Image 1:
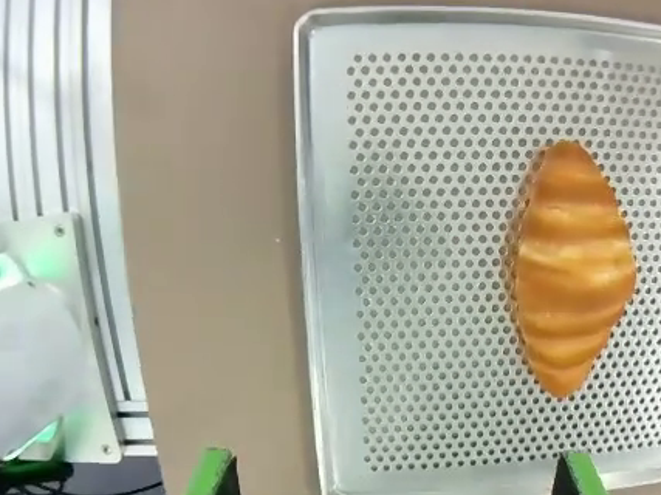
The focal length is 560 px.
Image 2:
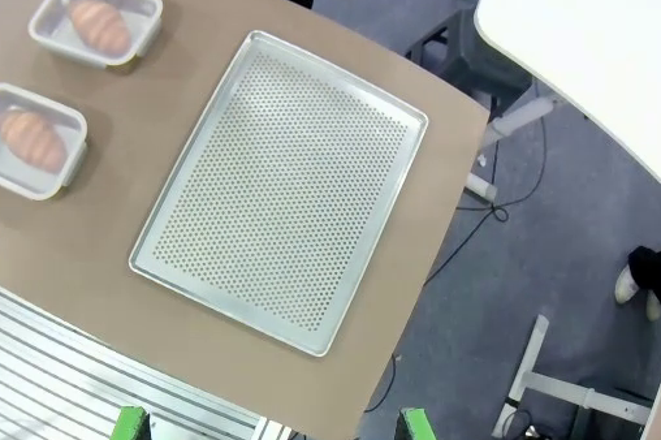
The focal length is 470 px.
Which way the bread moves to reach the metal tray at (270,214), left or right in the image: right.
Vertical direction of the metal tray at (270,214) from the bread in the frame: down
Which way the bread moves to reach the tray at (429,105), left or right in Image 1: left.
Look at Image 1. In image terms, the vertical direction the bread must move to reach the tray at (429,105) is up.
